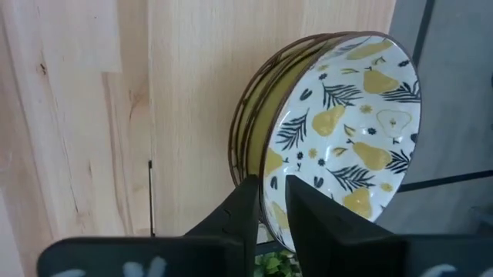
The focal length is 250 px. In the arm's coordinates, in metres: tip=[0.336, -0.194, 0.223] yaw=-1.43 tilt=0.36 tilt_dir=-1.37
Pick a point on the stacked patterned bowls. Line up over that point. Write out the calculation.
Stacked patterned bowls: at (338, 131)
Going straight down, the gripper lands at: (224, 134)
Gap right in the image ~ 0.063 m
Gap up in the image ~ 0.006 m
Image right, in the arm's axes = (cos(yaw), sin(yaw)) = (cos(-1.43), sin(-1.43)) = (0.140, -0.990)
Image up, in the arm's axes = (-sin(yaw), cos(yaw)) = (0.990, 0.140)
Move = gap right * image right + gap up * image up = 0.063 * (0.140, -0.990) + 0.006 * (0.990, 0.140) = (0.015, -0.062) m
Goal = tip + move = (0.336, -0.194) + (0.015, -0.062) = (0.351, -0.256) m
Length of the move = sqrt(0.015**2 + (-0.062)**2) = 0.064 m
Lined up to begin with (within 0.02 m)? 0.064 >= 0.02, so no
